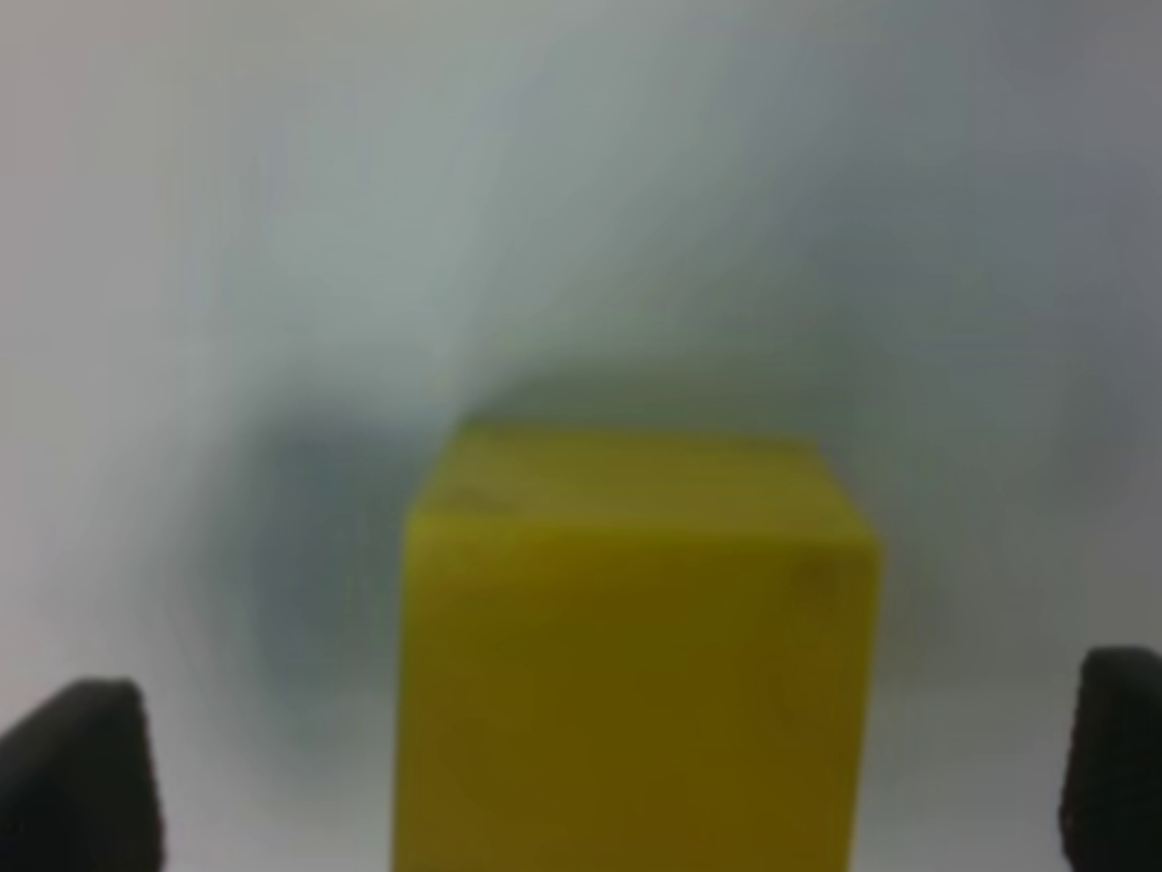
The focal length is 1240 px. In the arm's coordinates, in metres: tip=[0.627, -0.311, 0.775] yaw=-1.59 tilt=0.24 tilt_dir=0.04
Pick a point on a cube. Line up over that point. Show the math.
Cube: at (634, 667)
Where the gripper would land: (597, 736)
Gap right in the image: about 0.003 m
Gap up in the image: about 0.009 m
Image right, in the arm's axes = (cos(yaw), sin(yaw)) = (cos(-1.59), sin(-1.59)) = (-0.019, -1.000)
Image up, in the arm's axes = (-sin(yaw), cos(yaw)) = (1.000, -0.019)
Move = gap right * image right + gap up * image up = 0.003 * (-0.019, -1.000) + 0.009 * (1.000, -0.019) = (0.009, -0.003) m
New position = tip + move = (0.627, -0.311) + (0.009, -0.003) = (0.636, -0.314) m
Length of the move = sqrt(0.009^2 + (-0.003)^2) = 0.009 m
Lined up before the move (within 0.02 m)? 0.009 < 0.02, so yes
